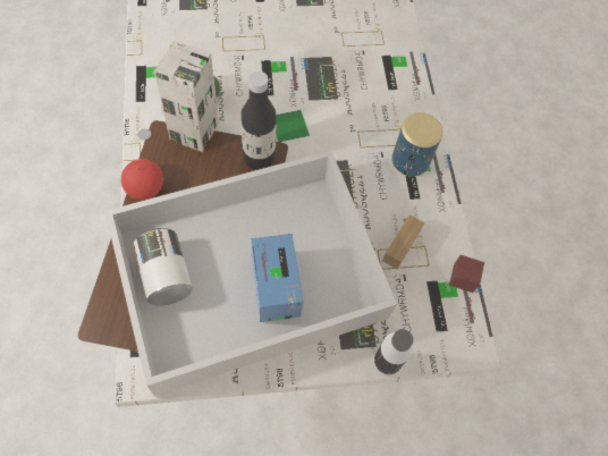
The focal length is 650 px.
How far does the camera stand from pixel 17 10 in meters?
2.163

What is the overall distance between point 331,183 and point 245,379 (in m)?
0.374

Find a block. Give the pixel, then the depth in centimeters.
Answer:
(403,242), 112.0 centimeters

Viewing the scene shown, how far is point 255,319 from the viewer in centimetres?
107.6

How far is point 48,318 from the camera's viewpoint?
1715 mm

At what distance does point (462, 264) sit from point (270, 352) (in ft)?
1.168

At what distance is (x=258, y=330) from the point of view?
42.04 inches

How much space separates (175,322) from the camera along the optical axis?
3.496 feet

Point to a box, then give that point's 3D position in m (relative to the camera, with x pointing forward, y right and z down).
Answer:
[187,94], at (1.061, -0.192, -0.220)

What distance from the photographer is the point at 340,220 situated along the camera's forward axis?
116.4cm

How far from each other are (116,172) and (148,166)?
0.848m

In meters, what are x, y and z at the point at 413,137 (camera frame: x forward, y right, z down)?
(1.125, 0.192, -0.158)

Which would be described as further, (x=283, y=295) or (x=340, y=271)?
(x=340, y=271)

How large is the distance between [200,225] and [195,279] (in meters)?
0.103

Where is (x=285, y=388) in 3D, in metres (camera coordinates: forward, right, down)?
(1.037, -0.030, 0.256)

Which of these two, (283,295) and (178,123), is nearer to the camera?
(283,295)

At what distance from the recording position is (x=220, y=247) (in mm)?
1128

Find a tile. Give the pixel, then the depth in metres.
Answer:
(290, 126), 1.250 metres

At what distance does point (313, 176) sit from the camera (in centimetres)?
118.5
